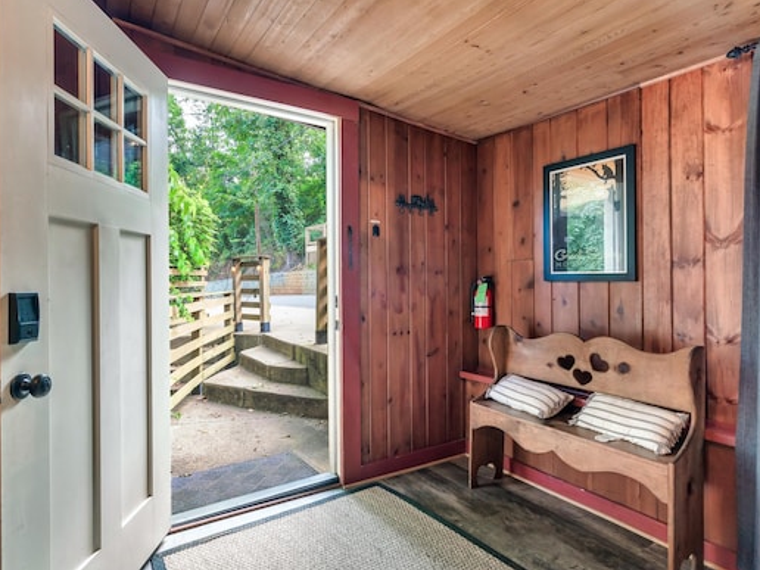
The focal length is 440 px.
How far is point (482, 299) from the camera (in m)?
2.941
